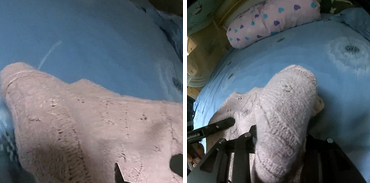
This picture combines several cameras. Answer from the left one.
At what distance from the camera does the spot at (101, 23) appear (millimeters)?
Depth: 371 millimeters.
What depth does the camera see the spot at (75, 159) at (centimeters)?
It's roughly 8.6 centimeters from the lens.
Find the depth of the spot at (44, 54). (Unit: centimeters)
22.5 centimeters, roughly.
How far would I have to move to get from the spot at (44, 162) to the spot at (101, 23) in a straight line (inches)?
Estimated: 13.5 inches.
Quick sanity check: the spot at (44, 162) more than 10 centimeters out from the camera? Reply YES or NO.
NO
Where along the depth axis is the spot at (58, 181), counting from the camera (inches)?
About 3.0 inches from the camera.
